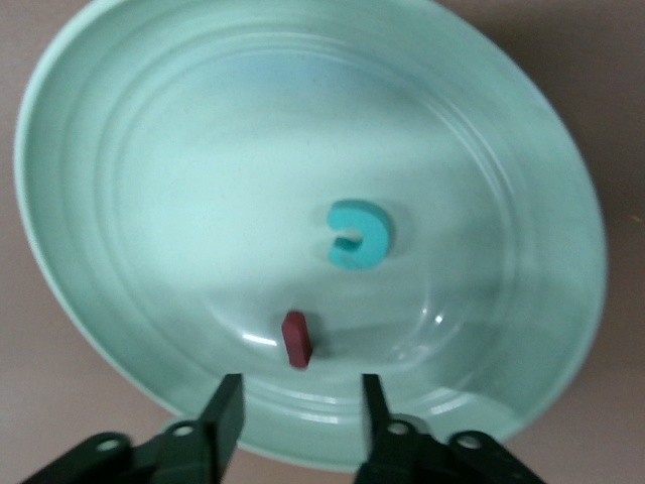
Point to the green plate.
(x=122, y=182)

